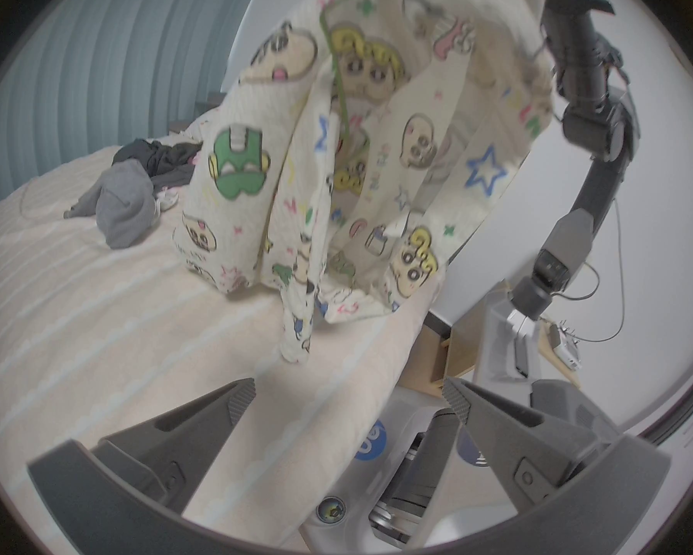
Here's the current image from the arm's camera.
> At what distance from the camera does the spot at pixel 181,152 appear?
Its depth is about 38.9 cm.
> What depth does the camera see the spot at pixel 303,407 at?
It's 19.9 cm away.
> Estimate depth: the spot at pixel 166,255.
That's 26.3 cm.
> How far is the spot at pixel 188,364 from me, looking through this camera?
18.2 cm or so.
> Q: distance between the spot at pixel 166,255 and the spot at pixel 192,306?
12.2 cm
